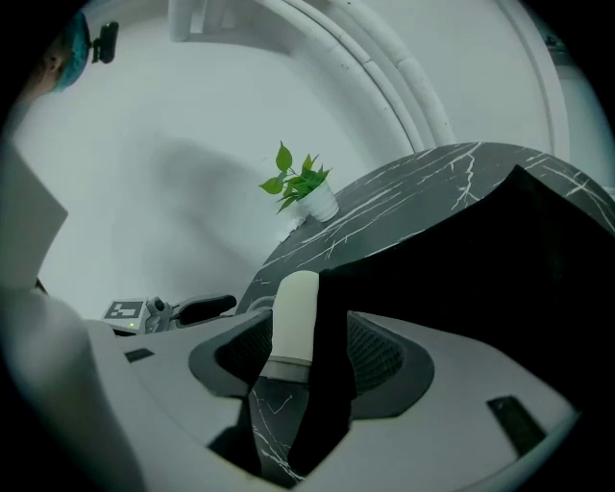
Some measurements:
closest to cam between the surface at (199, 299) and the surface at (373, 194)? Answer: The surface at (199, 299).
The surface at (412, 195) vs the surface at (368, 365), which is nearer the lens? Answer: The surface at (368, 365).
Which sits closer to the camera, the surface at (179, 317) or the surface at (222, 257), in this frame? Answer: The surface at (179, 317).
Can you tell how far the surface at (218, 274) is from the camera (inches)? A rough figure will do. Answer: About 18 inches.
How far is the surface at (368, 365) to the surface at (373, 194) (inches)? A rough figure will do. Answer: About 15 inches.
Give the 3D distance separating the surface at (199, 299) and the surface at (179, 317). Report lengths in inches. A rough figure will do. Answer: About 2 inches.
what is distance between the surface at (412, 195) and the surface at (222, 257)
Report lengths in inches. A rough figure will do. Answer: About 23 inches.
